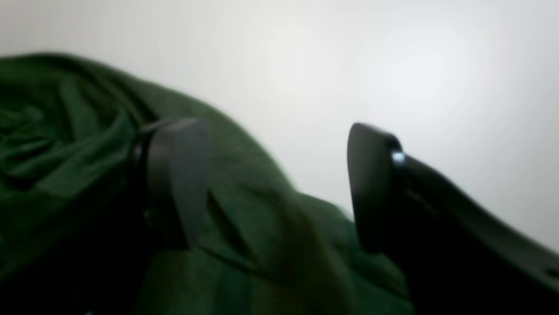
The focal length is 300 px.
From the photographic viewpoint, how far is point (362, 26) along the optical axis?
0.215 m

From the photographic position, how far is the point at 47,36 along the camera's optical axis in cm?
22.6

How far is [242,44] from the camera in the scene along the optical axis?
0.706 ft

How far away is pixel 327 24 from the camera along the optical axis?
0.216m

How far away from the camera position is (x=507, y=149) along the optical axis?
184mm

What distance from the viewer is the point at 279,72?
20.7 cm

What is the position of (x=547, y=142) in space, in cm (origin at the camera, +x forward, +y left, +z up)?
(18.3, -16.1, 0.9)

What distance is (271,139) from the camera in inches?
7.57

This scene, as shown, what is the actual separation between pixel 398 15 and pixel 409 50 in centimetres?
2.9

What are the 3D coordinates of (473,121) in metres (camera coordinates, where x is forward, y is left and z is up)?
(0.190, -0.121, 0.022)

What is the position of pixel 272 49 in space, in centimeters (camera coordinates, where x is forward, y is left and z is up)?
(21.3, 0.5, 7.5)

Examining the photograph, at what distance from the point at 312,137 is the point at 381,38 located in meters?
0.088

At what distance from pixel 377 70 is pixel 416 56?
2.8 cm

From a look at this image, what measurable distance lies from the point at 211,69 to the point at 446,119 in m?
0.157

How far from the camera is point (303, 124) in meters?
0.195

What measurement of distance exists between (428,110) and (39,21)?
0.294 m

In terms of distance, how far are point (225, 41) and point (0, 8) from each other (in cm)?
19.1

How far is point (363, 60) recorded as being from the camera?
20.7 centimetres
